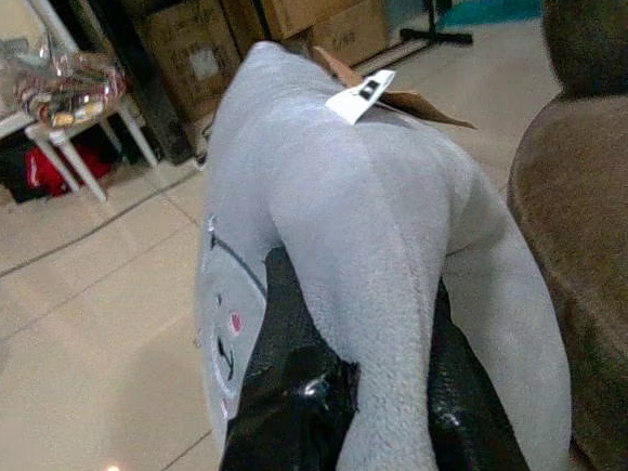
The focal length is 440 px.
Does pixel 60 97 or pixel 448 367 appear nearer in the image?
pixel 448 367

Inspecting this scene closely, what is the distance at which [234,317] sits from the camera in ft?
0.434

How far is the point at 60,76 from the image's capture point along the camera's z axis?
1.173 meters

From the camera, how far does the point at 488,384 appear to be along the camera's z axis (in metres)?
0.063

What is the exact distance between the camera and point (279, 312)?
0.069m

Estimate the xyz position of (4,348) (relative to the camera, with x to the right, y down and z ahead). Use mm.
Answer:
(-667, 243, 950)

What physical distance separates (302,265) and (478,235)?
65 mm

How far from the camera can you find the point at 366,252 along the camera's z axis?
0.202ft

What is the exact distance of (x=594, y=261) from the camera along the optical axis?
0.813 ft

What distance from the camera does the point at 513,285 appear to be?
0.407 ft

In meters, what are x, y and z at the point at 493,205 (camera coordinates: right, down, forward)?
(0.050, -0.008, 0.121)

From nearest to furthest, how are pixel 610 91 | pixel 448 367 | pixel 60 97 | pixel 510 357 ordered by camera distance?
1. pixel 448 367
2. pixel 510 357
3. pixel 610 91
4. pixel 60 97

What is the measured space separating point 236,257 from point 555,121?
349 millimetres

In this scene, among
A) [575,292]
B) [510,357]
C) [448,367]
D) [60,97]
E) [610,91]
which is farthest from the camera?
[60,97]

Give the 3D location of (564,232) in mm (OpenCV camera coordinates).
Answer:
(159, -2, 276)

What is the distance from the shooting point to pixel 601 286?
0.773ft

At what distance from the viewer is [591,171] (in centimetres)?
29.7

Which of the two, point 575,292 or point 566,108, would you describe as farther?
point 566,108

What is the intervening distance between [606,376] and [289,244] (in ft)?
0.765

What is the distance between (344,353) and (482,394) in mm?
20

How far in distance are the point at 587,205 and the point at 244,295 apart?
9.91 inches

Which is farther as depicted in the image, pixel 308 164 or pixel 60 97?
pixel 60 97
